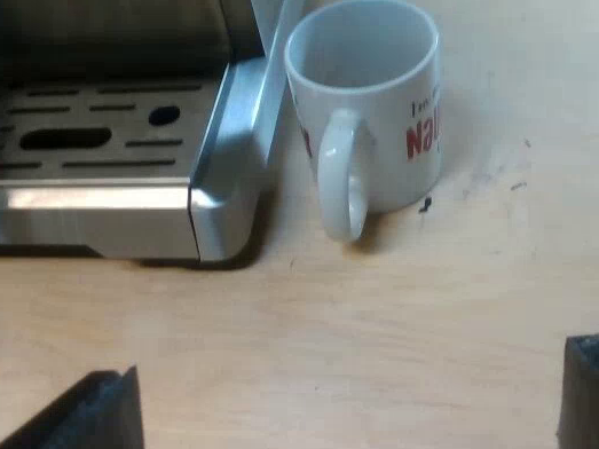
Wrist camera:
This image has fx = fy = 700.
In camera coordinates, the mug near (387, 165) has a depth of 0.38 meters.
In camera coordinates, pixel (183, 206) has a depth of 0.37 meters.
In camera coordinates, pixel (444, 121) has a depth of 0.46 meters.
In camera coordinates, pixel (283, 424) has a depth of 0.34 meters.
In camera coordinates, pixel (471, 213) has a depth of 0.40 meters.
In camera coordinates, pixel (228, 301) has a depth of 0.39 meters.
